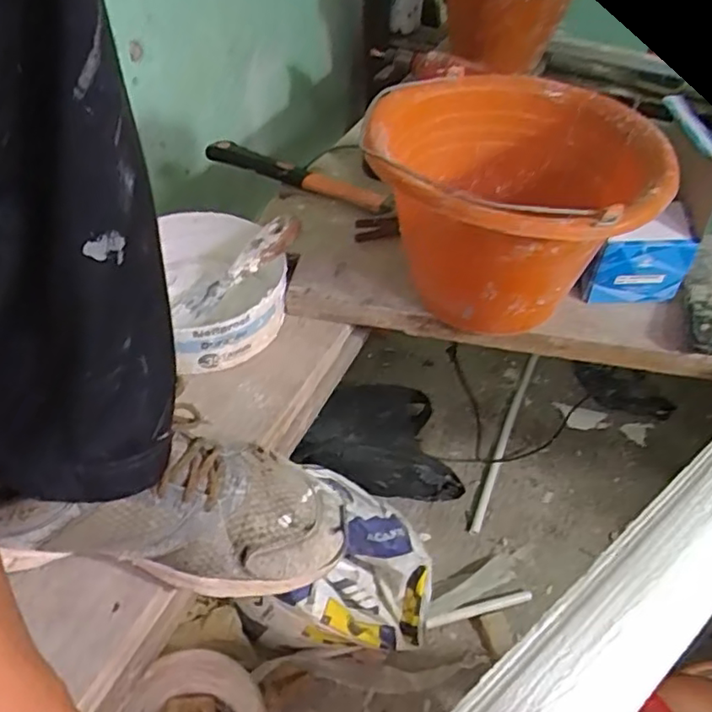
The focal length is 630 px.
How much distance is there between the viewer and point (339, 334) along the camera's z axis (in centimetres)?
64.8

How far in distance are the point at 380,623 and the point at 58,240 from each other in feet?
3.061

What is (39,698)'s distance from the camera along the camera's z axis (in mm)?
259

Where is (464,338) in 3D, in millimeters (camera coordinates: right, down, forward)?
(108, -17, 628)

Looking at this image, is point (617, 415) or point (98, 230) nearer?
point (98, 230)

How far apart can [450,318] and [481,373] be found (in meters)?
1.127

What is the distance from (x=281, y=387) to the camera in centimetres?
57.9

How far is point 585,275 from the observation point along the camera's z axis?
23.80 inches

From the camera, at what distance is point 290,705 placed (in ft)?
3.651

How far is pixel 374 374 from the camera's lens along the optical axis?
66.41 inches

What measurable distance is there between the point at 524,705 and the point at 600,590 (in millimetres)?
92

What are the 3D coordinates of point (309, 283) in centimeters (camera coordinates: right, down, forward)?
(-4.8, -7.3, 64.4)

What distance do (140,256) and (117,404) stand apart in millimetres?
84

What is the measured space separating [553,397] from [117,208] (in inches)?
60.89

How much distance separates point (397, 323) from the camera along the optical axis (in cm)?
63.4

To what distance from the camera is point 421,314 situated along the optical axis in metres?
0.621

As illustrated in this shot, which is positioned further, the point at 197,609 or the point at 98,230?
the point at 197,609

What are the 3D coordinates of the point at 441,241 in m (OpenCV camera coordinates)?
(0.068, -0.091, 0.501)

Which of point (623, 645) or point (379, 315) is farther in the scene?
point (379, 315)

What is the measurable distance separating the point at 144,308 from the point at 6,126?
10.7 cm

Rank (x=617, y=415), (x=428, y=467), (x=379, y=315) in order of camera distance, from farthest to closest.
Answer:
(x=617, y=415)
(x=428, y=467)
(x=379, y=315)

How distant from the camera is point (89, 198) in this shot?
0.262 metres

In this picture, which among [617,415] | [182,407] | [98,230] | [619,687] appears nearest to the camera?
[98,230]
